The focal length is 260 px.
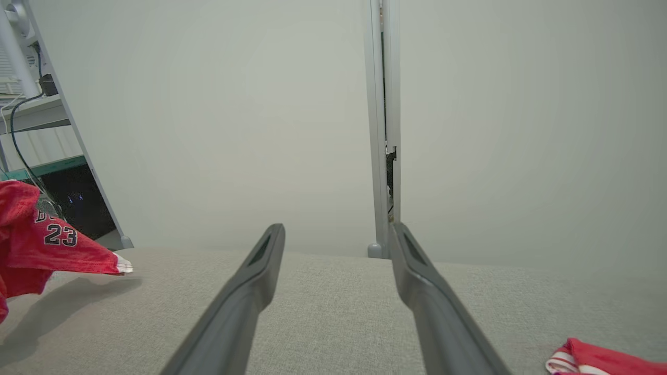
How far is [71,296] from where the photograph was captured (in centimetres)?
40.1

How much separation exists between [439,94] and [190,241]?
2.875 ft

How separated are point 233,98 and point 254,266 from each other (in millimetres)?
688

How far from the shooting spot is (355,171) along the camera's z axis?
0.647 meters

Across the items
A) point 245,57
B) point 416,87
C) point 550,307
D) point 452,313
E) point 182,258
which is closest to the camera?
point 452,313

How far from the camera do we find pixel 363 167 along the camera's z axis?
2.093ft

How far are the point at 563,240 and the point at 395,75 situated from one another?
538 millimetres

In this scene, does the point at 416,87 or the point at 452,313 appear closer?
the point at 452,313

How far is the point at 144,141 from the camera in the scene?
2.572 ft

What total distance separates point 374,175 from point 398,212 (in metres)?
0.120

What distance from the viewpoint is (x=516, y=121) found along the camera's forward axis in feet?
1.706

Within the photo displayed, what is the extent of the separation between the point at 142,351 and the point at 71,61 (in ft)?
3.148

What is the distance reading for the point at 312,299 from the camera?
1.090 feet

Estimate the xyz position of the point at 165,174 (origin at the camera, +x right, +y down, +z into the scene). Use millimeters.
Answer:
(-530, -103, 811)

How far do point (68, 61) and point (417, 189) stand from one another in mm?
1100

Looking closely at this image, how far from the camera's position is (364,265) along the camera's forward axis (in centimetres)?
41.7

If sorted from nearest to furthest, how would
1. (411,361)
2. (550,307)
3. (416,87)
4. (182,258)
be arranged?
(411,361)
(550,307)
(182,258)
(416,87)

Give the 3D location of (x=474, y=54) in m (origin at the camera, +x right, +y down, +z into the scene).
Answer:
(0.278, -0.301, 0.498)

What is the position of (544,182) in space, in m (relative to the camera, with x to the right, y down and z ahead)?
(0.458, -0.054, 0.545)

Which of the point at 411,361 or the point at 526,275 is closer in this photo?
the point at 411,361

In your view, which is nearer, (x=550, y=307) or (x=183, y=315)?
(x=550, y=307)

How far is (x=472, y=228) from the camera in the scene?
630mm

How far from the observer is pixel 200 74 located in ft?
2.150
